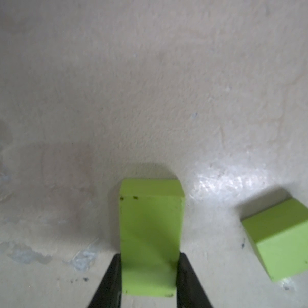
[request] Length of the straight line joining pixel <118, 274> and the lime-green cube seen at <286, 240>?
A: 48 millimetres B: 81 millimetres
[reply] B
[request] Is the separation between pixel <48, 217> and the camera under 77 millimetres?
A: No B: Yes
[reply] A
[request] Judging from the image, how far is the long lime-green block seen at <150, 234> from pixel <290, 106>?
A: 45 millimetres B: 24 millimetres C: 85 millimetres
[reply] C
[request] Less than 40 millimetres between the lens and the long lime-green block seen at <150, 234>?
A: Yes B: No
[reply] B
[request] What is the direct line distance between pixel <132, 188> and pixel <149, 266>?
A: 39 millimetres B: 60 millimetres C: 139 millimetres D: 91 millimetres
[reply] A
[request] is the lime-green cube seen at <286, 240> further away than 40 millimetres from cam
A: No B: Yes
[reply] B
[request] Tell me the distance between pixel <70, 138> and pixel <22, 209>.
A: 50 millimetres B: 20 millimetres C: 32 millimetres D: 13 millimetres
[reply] A
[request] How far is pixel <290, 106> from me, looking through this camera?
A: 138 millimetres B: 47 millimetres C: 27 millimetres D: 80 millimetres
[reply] D
